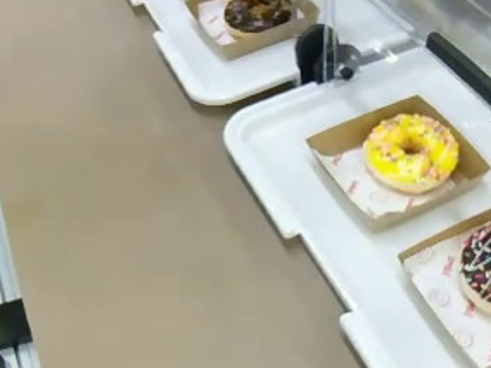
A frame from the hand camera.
- camera-to-yellow donut distance: 0.63 metres
- gripper opening for the yellow donut: 0.09 metres
